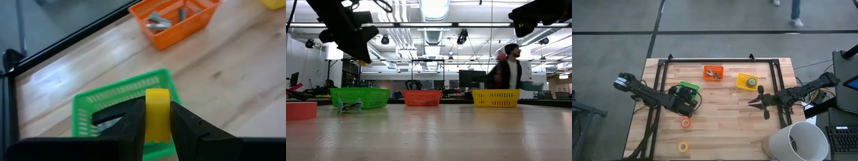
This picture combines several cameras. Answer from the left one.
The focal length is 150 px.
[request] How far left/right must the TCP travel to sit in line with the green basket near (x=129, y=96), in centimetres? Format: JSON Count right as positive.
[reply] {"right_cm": -3.4}
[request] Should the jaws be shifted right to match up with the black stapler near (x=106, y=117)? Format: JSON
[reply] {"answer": false}
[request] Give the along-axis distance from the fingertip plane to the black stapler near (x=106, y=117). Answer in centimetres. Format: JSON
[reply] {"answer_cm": 8.9}
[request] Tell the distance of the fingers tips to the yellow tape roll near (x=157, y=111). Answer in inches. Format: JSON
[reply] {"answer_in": 0.5}
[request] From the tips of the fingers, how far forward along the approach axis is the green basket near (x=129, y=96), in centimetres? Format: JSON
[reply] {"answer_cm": 11.7}
